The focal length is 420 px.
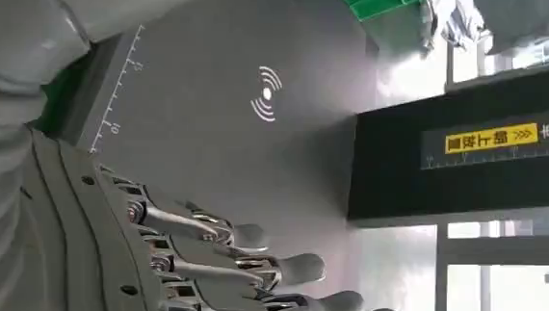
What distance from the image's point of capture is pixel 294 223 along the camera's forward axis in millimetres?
391

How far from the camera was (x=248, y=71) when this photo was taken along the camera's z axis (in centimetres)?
37.2

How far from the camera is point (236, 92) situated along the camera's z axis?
35.4 centimetres

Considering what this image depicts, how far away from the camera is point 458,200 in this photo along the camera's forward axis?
1.279 ft

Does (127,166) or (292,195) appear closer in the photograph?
(127,166)

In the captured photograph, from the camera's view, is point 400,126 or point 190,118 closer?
point 190,118

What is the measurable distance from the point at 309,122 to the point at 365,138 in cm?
9.2

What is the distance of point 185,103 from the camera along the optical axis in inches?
12.19

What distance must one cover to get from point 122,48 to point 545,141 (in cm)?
36.3

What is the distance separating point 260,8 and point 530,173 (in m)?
0.295

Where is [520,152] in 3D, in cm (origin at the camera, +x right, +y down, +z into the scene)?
(23.3, -0.3, 37.4)

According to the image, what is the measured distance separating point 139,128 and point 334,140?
0.822ft

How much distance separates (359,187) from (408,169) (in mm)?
59

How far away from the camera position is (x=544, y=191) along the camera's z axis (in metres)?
0.346

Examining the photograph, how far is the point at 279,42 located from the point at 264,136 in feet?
0.342

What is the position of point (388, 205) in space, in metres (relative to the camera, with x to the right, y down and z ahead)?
(0.122, 0.053, 0.434)

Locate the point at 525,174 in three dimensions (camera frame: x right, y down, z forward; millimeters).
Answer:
(231, 18, 363)

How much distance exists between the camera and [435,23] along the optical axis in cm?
63.4

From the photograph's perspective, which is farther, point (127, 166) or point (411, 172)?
point (411, 172)

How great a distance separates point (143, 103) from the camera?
281mm

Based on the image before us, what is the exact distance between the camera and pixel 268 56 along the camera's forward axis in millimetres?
398
